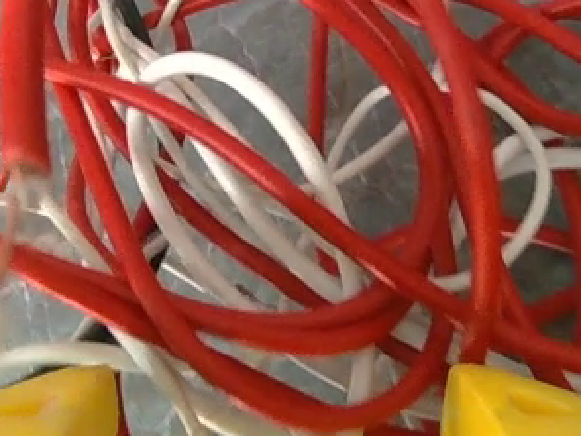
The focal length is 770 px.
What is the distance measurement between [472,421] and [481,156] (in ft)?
0.093

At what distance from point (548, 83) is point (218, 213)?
5.7cm

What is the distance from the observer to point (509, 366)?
11.1 centimetres

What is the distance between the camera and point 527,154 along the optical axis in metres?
0.114

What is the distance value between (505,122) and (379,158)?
0.080 feet

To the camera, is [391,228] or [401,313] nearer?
[401,313]

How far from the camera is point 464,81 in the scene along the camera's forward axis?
84mm

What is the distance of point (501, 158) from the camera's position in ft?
0.379

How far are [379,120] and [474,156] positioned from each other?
0.187 feet

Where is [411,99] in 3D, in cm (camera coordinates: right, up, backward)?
(1.5, 1.5, -9.6)

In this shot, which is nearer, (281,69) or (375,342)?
(375,342)

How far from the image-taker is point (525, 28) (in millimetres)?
115

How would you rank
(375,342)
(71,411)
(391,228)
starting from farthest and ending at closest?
(391,228)
(375,342)
(71,411)

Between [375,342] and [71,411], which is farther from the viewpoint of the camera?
[375,342]

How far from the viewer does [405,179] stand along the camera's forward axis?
0.135 meters

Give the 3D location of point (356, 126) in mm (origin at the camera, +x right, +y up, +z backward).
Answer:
(12, 17, -142)

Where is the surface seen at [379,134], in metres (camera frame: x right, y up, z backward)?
(0.016, 0.015, -0.140)

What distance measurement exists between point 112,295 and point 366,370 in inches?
1.41

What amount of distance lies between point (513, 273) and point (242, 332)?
5.1 cm

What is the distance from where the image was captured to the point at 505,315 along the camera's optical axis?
111 mm

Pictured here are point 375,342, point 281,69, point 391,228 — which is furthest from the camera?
point 281,69

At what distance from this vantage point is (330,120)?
0.147 metres

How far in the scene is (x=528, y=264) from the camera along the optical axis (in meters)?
0.120
